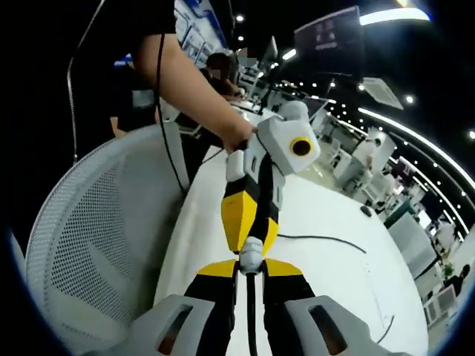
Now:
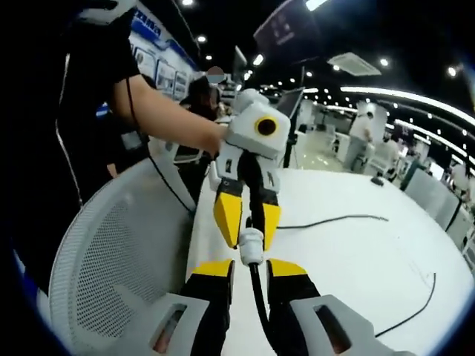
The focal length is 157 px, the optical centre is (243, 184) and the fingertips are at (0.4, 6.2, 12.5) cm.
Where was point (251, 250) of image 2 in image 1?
[252, 260]
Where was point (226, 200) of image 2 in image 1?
[246, 201]
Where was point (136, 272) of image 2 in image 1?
[116, 242]
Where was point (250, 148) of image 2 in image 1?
[273, 156]
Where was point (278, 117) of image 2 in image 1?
[314, 142]
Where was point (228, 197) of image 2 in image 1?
[248, 198]
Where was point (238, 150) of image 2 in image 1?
[260, 151]
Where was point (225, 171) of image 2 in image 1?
[251, 169]
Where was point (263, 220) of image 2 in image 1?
[265, 233]
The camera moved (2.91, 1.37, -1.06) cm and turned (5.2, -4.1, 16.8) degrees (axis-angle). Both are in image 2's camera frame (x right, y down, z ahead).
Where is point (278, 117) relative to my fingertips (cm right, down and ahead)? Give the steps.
Match in image 1: (314, 142)
Lens distortion: too large to triangulate
Depth ≈ 17.8 cm
Right of the camera ≈ 4.4 cm
Down from the camera ≈ -8.2 cm
Offset = (right, down, depth) - fingertips = (4.4, -8.2, 17.8) - (0.4, 6.2, 12.5) = (4.0, -14.4, 5.3) cm
Between the fingers? no
